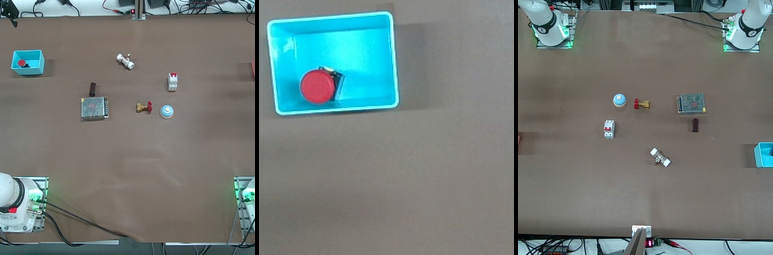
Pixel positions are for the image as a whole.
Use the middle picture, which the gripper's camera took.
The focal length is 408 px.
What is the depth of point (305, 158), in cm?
55.1
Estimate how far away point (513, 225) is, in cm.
55.1
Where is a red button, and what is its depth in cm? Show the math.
Location: (315, 87)
Endpoints: (300, 87), (335, 87)
Size in the image = 335 − 300 = 35 px
Physical size ≈ 3.9 cm
Depth = focal length × physical size / size in the image = 408 × 3.9 / 35 = 45.5 cm
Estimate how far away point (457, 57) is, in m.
0.526
